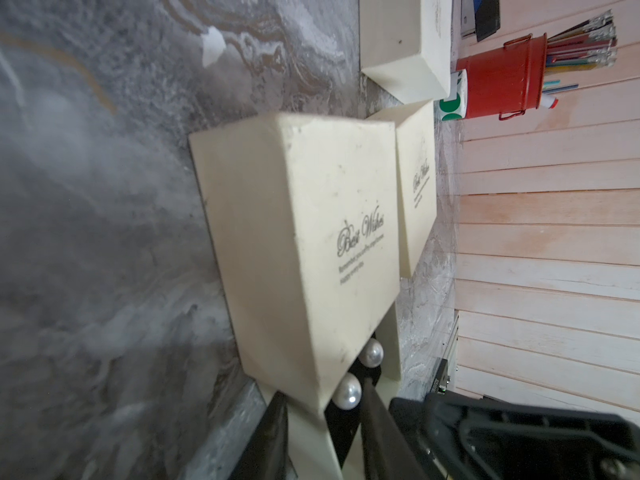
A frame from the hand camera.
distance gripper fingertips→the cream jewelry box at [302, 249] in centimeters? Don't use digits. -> six centimetres
